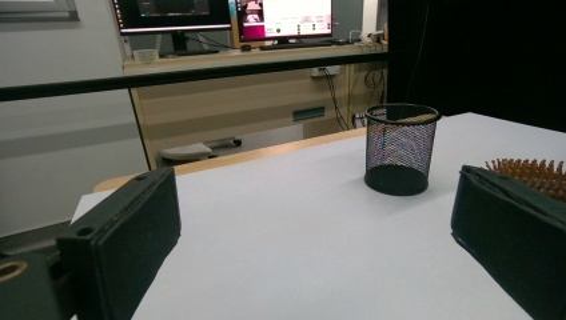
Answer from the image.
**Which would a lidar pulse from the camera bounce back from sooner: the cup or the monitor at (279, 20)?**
The cup.

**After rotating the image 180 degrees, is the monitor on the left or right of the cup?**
Right.

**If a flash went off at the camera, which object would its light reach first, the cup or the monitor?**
The cup.

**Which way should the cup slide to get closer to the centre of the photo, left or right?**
Left.

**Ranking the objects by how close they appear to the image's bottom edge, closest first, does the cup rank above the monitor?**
Yes.

